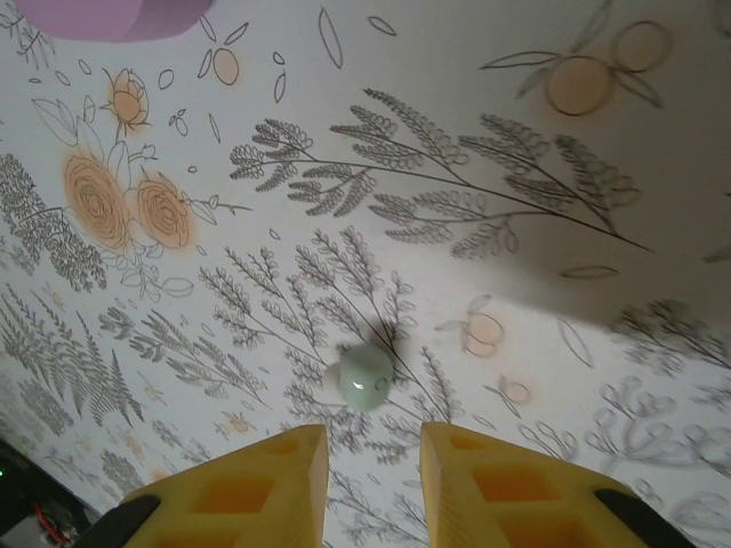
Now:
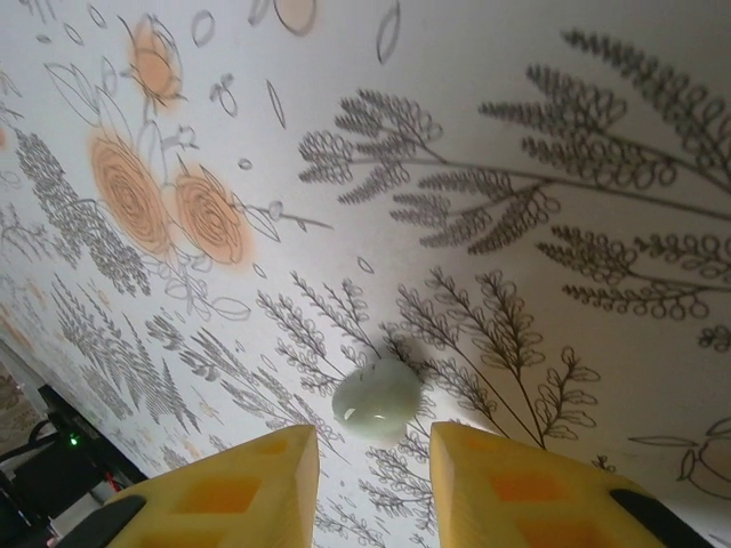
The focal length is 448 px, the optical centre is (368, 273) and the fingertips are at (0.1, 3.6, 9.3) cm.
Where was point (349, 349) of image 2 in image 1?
[267, 302]
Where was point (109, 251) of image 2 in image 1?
[70, 253]
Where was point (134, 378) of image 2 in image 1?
[80, 380]
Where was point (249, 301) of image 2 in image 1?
[193, 277]
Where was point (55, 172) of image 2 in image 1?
[25, 187]
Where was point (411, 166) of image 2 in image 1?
[297, 164]
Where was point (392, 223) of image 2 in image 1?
[289, 202]
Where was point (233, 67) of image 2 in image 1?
[186, 104]
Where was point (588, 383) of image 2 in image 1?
[408, 294]
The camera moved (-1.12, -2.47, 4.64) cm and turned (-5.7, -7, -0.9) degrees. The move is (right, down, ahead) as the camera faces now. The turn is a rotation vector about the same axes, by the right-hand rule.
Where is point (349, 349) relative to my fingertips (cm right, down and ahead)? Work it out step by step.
In image 1: (267, 302)
Lens distortion: small
Without the rotation = (267, 302) rotated by (5.7, 7, 0.9) degrees = (323, 256)
Shift in y = 256 - 349 = -93 px
Pixels from centre = 256 - 273 = -17 px
Depth = (focal length · move down - pixels from centre · move ahead) / shift = (448 · (-2.47) - (-17) · 4.64) / (-93) = (-1106.56 - (-78.88)) / (-93) = -1027.68 / (-93) = 11.1 cm
Right of the camera = (x - centre x) · depth / focal length = (349 - 368) · 11.1 / 448 = -0.5 cm
Down from the camera = (y - centre y) · depth / focal length = (349 - 273) · 11.1 / 448 = 1.9 cm
Offset = (right, down, depth) - fingertips = (-0.5, 1.9, 11.1) - (0.1, 3.6, 9.3) = (-0.6, -1.7, 1.8) cm
Would closing now pinch that exact spot? no
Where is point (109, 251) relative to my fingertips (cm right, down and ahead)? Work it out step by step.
In image 1: (70, 253)
Lens distortion: small
Without the rotation = (70, 253) rotated by (5.7, 7, 0.9) degrees = (142, 207)
Shift in y = 207 - 251 = -44 px
Pixels from centre = 207 - 273 = -66 px
Depth = (focal length · move down - pixels from centre · move ahead) / shift = (448 · (-2.47) - (-66) · 4.64) / (-44) = (-1106.56 - (-306.24)) / (-44) = -800.32 / (-44) = 18.2 cm
Right of the camera = (x - centre x) · depth / focal length = (109 - 368) · 18.2 / 448 = -10.5 cm
Down from the camera = (y - centre y) · depth / focal length = (251 - 273) · 18.2 / 448 = -0.9 cm
Offset = (right, down, depth) - fingertips = (-10.5, -0.9, 18.2) - (0.1, 3.6, 9.3) = (-10.6, -4.5, 8.9) cm
Would closing now pinch that exact spot? no
